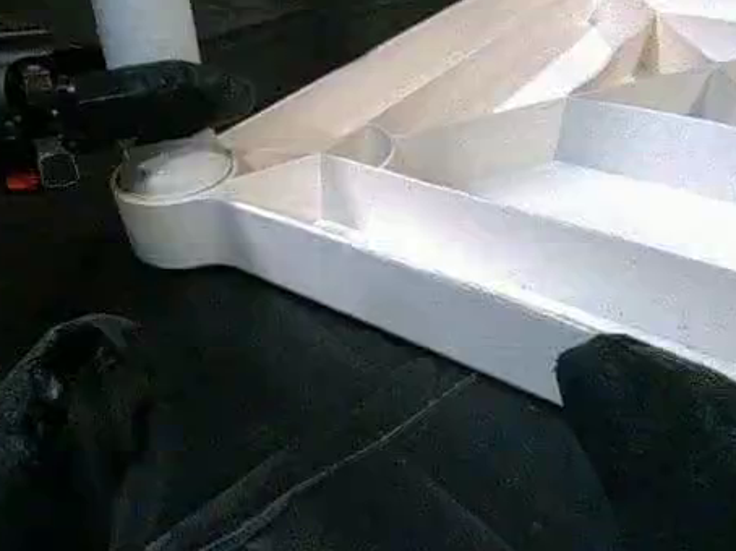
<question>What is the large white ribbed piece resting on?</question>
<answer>The white ribbed piece is resting on a dark, black-looking surface.</answer>
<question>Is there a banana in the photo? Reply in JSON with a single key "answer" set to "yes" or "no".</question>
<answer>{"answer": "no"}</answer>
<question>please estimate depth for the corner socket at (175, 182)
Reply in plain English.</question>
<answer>The camera is separated from the corner socket at (175, 182) by 0.274 metres.</answer>
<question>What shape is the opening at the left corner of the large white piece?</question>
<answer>The opening at that corner is round.</answer>
